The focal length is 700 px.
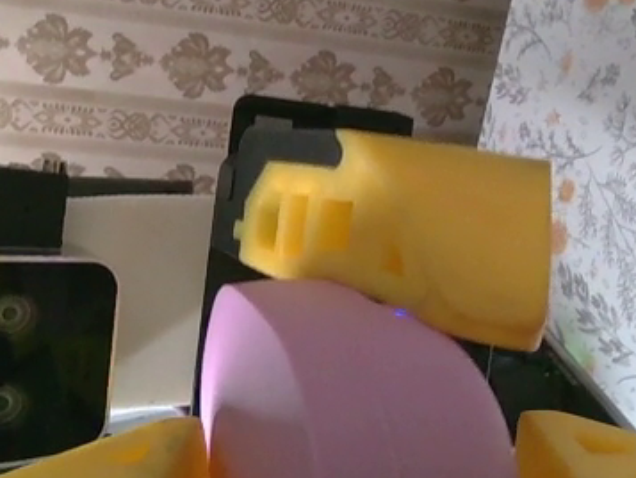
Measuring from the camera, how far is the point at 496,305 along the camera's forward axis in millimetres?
88

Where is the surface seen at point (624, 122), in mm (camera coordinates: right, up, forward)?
(220, 83, 482)

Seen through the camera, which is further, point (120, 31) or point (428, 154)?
point (120, 31)

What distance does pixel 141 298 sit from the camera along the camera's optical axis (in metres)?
0.164

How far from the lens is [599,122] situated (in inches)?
20.10

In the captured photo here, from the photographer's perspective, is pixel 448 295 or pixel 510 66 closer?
pixel 448 295

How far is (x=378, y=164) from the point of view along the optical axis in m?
0.097

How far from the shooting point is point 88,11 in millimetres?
668

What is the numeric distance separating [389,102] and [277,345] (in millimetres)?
705

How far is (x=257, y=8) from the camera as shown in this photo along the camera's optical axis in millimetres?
693

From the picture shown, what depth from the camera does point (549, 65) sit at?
1.910 feet

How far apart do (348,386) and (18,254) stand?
8.9 centimetres

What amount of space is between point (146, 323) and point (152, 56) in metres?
0.584

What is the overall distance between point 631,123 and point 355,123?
385 mm

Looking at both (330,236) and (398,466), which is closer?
(398,466)

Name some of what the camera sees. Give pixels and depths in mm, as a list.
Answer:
- case [350, 430]: 73 mm

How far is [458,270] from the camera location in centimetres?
8.9

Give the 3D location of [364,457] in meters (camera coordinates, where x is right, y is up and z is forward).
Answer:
(0.005, -0.022, 0.071)
